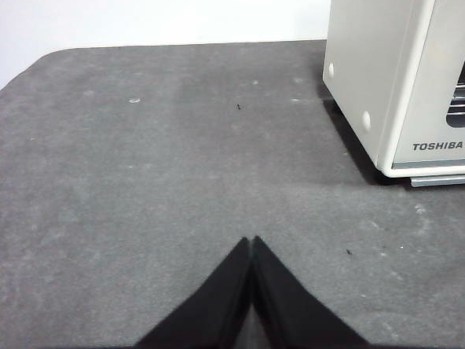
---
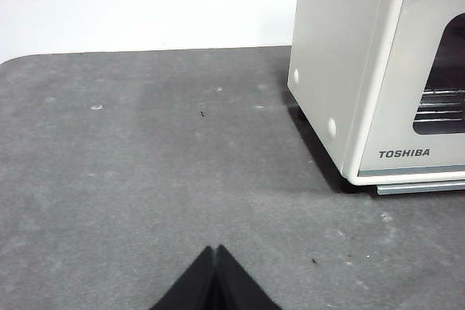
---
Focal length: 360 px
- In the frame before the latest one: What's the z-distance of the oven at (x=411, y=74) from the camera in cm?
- Looks like 25.3cm.
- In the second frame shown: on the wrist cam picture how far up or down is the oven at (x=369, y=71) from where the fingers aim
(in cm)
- Jog 4.5cm up.
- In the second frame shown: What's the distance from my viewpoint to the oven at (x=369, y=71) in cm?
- Somewhere near 25.4cm.
